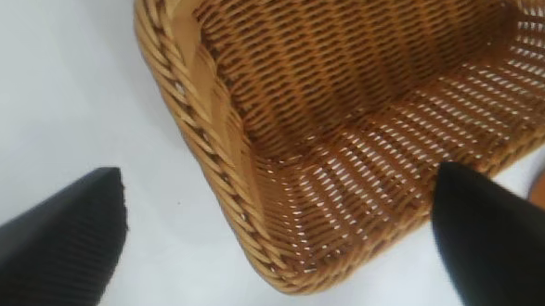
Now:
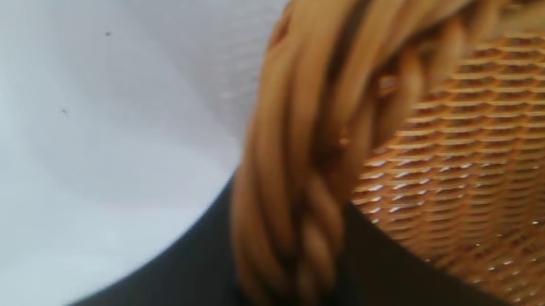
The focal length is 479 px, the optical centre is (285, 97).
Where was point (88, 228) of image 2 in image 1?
[137, 99]
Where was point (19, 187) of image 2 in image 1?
[103, 50]
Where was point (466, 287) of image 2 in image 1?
on the gripper
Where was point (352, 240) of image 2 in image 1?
on the gripper
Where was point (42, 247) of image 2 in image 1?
[99, 104]
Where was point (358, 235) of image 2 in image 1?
on the gripper
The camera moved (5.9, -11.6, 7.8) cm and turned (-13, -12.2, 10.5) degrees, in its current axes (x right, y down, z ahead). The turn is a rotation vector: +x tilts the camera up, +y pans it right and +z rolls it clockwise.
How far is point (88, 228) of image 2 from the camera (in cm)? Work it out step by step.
Match in image 1: (137, 99)
Lens distortion: small
With the camera's turn undone = (137, 99) rotated by (13, 12.2, -10.5) degrees = (234, 8)
Parallax in y = 8 - 228 = -220 px
Pixels from centre = 8 - 97 = -89 px
Depth = (focal length · move down - pixels from centre · move ahead) / parallax = (479 · (-11.6) - (-89) · 7.8) / (-220) = (-5556.4 - (-694.2)) / (-220) = -4862.2 / (-220) = 22.1 cm
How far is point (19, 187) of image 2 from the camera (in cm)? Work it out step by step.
Match in image 1: (103, 50)
Lens distortion: small
With the camera's turn undone = (103, 50) rotated by (13, 12.2, -10.5) degrees = (192, -33)
Parallax in y = -33 - 187 = -220 px
Pixels from centre = -33 - 97 = -130 px
Depth = (focal length · move down - pixels from centre · move ahead) / parallax = (479 · (-11.6) - (-130) · 7.8) / (-220) = (-5556.4 - (-1014)) / (-220) = -4542.4 / (-220) = 20.6 cm
